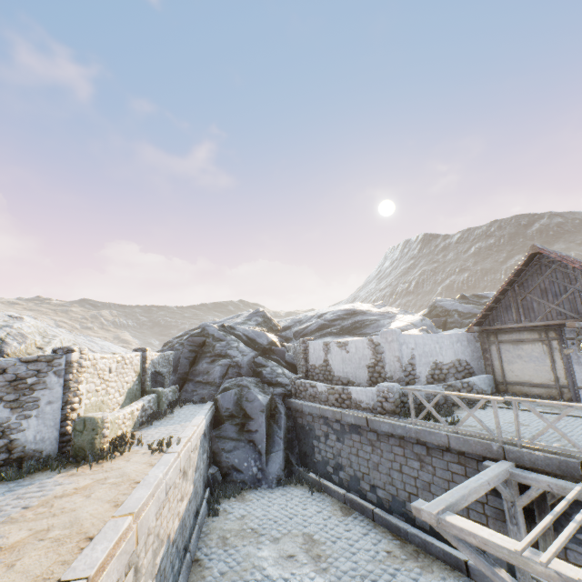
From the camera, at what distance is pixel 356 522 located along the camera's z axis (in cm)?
1004

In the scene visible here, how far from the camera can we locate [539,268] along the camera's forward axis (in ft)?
37.9

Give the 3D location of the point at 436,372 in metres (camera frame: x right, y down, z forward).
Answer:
(6.18, 3.47, 12.40)

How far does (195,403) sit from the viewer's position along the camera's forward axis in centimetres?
1617

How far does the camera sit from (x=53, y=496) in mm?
6121

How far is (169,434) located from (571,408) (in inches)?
452

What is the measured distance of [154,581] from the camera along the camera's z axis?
5.84 metres

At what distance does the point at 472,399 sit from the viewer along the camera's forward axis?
12227mm

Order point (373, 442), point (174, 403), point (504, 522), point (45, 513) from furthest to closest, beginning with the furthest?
point (174, 403)
point (373, 442)
point (504, 522)
point (45, 513)

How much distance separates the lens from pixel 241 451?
13.8 meters

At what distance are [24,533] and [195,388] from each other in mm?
12687

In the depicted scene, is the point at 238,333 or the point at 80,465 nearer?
the point at 80,465

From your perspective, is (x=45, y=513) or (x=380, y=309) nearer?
(x=45, y=513)

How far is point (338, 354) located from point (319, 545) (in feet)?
24.1

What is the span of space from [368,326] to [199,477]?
1962cm

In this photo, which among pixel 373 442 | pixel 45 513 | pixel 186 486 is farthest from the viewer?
pixel 373 442

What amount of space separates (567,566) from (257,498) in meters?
10.8

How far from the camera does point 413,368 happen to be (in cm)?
1196

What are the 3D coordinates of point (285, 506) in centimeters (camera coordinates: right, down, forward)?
(-23, 840, 1137)

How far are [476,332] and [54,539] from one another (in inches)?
620

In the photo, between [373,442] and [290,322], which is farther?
[290,322]

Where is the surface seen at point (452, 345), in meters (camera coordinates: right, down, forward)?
(7.26, 2.43, 13.09)

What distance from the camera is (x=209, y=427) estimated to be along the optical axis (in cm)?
1380
